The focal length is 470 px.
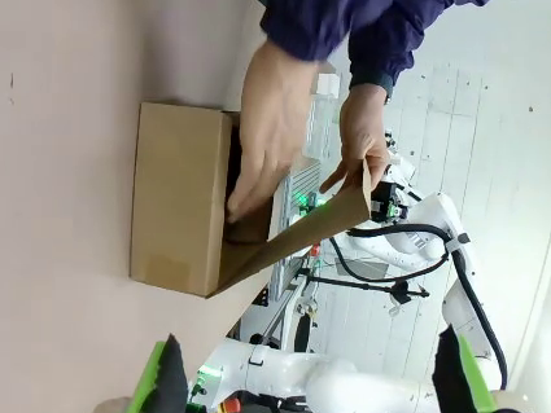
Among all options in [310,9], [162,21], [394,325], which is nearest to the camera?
[310,9]

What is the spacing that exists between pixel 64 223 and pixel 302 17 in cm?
24.9

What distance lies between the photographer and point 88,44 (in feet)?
1.10

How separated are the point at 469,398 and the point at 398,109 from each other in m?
3.24

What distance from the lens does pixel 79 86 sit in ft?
1.10

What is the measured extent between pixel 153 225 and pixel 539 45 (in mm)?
3304

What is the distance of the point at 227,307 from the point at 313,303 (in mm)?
1828

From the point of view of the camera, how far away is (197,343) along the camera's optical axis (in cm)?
68.0

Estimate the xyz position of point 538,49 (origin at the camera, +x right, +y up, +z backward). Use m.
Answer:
(1.855, 1.106, -2.825)

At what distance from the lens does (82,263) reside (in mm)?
375

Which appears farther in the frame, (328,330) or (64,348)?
(328,330)

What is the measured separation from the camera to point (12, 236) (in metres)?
0.29

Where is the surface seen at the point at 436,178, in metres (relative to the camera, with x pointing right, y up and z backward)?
(1.144, 0.203, -3.209)

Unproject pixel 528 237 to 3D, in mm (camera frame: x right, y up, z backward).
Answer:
(1859, -231, -3111)

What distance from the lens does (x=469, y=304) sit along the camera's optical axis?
3.016 ft

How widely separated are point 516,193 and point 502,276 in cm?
63.3

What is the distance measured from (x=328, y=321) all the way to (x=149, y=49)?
3.47m

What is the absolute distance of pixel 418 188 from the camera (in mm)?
3254

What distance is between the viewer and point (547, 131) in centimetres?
293.2

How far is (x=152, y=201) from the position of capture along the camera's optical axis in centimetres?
43.3

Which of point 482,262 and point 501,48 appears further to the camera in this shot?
point 482,262

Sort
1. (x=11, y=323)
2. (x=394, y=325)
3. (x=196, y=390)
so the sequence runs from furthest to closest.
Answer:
(x=394, y=325) → (x=196, y=390) → (x=11, y=323)
